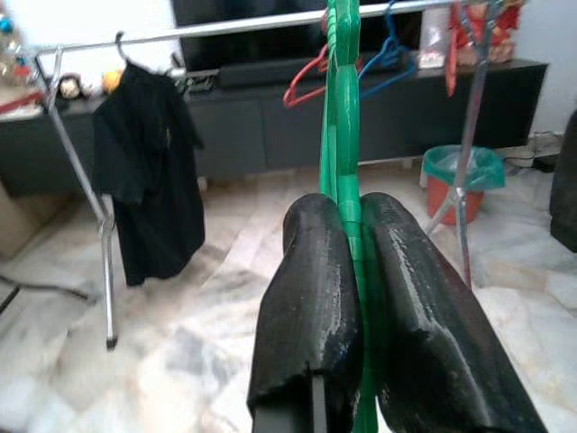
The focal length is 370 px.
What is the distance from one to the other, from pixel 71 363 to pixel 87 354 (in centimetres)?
4.2

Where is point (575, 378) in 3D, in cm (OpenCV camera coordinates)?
(69.7, 40.3, 88.2)

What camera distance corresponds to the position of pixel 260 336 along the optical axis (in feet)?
0.202

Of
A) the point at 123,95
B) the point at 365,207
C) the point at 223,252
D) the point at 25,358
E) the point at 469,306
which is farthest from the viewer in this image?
the point at 223,252

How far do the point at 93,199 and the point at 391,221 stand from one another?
1168mm

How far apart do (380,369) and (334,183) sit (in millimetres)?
49

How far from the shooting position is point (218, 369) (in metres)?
0.980

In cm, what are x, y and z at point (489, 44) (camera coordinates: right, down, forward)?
(47.9, -40.0, 86.0)

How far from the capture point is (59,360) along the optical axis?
1.047 meters

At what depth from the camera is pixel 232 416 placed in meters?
0.870

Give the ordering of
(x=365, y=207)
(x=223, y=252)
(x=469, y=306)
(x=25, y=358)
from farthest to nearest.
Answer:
1. (x=223, y=252)
2. (x=25, y=358)
3. (x=365, y=207)
4. (x=469, y=306)

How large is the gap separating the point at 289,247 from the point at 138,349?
114.8 cm

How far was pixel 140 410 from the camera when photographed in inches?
35.38

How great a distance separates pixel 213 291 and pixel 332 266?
1.233 meters

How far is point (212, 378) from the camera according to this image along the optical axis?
958 millimetres

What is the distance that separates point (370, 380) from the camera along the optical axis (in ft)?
0.238

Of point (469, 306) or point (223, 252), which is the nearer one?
point (469, 306)

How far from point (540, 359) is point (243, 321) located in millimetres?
810

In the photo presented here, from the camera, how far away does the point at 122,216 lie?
1.050 metres

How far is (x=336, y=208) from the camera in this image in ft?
0.288

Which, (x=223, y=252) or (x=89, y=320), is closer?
(x=89, y=320)

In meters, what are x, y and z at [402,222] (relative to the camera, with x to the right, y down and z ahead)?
(0.024, 0.002, 0.077)
